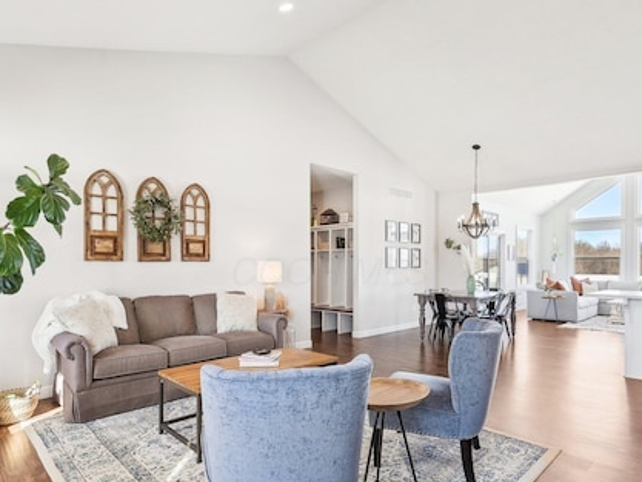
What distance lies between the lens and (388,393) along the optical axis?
7.50 ft

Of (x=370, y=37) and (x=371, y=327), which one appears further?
(x=371, y=327)

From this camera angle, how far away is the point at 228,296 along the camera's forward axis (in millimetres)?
4923

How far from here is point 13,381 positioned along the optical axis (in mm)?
3876

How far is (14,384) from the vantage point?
388 cm

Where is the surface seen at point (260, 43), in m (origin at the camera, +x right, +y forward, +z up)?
(-0.71, 5.30, 2.33)

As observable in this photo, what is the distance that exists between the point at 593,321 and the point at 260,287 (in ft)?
24.8

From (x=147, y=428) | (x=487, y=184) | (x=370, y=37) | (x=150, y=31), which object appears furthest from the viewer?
(x=487, y=184)

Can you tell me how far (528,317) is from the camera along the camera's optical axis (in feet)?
31.6

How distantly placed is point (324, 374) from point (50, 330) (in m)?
3.15

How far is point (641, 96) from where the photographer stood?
17.3ft

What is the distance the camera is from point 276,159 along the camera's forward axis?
6.04m

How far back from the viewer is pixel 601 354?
19.0 feet

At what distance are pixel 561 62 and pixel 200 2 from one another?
4.03 metres

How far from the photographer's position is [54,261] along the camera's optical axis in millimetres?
4186

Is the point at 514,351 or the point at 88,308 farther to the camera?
the point at 514,351

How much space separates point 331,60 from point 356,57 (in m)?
0.37

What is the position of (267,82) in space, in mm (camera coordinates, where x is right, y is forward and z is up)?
(-720, 5966, 2118)

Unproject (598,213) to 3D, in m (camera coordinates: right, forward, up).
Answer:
(7.58, 11.63, 0.73)

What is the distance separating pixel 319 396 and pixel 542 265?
1261 centimetres

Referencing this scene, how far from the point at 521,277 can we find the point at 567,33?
25.5 feet

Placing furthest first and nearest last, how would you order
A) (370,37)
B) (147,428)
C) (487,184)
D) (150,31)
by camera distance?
(487,184), (370,37), (150,31), (147,428)

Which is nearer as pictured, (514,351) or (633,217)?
(514,351)
